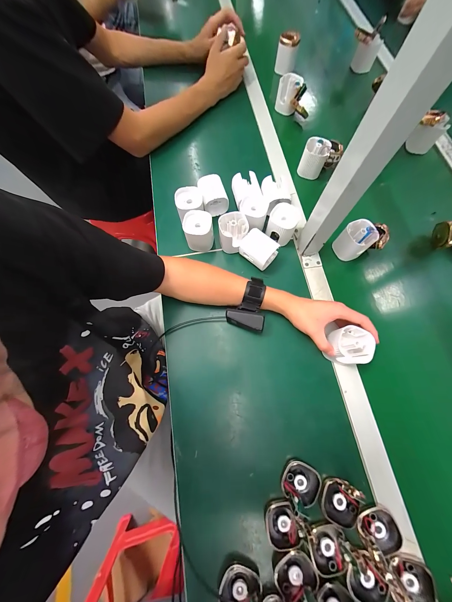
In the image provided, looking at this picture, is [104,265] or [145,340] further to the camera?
[145,340]

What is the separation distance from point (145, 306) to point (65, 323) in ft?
1.31

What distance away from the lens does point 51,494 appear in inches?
7.53

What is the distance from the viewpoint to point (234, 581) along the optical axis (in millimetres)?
297

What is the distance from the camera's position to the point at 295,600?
0.936 ft

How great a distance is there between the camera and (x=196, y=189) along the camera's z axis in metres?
0.44

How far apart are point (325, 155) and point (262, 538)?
0.71 metres

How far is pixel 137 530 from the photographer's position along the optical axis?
0.81 meters

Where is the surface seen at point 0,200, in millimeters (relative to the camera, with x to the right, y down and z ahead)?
(-201, -89, 190)

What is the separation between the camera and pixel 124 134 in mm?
503

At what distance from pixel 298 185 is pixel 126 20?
181.2 centimetres

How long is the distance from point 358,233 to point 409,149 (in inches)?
15.04

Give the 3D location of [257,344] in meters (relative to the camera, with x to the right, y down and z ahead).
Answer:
(0.058, 0.080, 0.396)

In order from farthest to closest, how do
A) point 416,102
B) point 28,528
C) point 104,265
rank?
point 104,265 → point 416,102 → point 28,528

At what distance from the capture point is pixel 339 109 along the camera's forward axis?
2.567 feet

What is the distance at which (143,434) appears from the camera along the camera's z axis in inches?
11.09

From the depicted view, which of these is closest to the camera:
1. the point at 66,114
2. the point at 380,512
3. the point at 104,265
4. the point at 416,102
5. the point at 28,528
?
the point at 28,528

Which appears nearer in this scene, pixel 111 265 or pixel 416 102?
pixel 416 102

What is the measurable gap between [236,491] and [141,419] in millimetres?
196

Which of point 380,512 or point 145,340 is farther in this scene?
point 145,340

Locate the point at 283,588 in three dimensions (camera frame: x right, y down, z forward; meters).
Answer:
(0.079, 0.393, 0.292)

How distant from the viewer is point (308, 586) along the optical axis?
0.29 meters

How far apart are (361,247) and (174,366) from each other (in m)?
0.42
